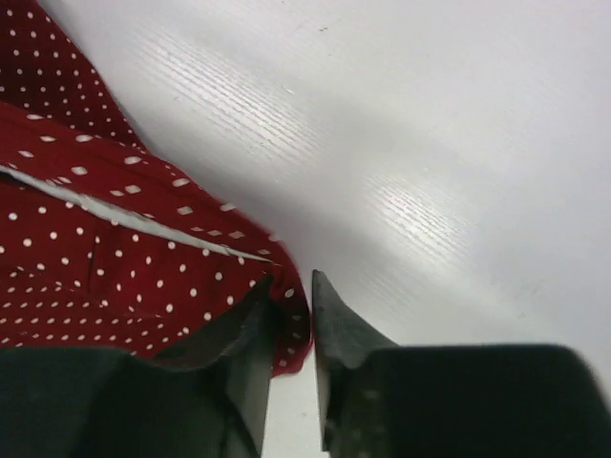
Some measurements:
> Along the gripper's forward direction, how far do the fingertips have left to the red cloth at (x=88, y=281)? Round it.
around 7 centimeters
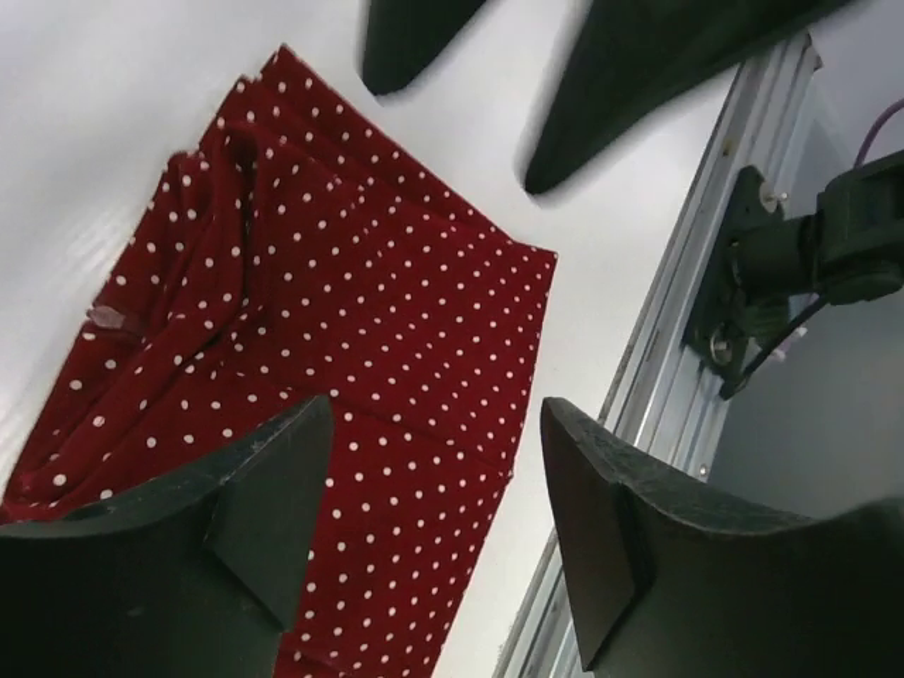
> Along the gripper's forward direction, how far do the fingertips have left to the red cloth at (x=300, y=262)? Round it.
around 11 centimeters
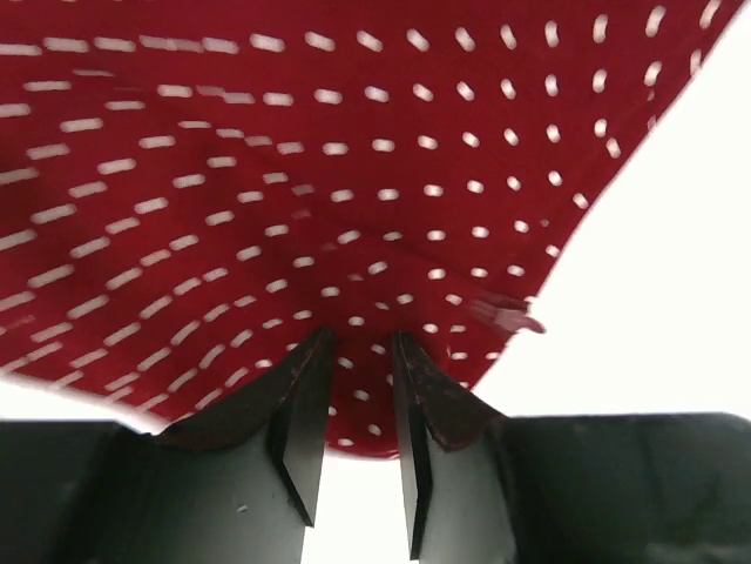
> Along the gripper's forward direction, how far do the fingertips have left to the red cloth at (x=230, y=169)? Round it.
around 3 centimeters
